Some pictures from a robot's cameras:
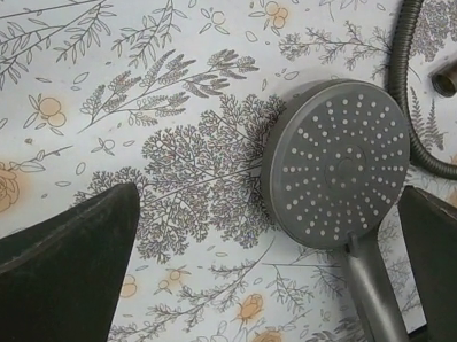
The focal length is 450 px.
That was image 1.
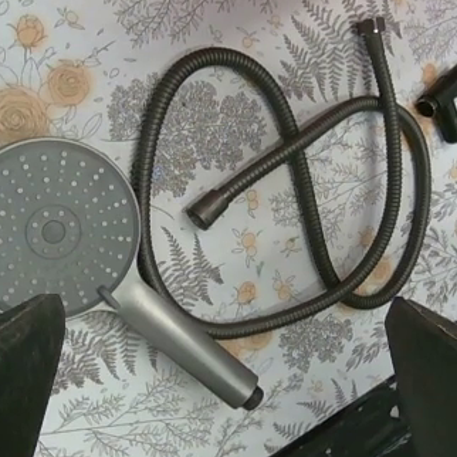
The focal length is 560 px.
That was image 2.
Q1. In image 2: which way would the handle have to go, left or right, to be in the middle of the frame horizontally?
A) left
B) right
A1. B)

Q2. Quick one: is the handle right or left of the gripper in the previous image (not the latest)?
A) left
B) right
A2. B)

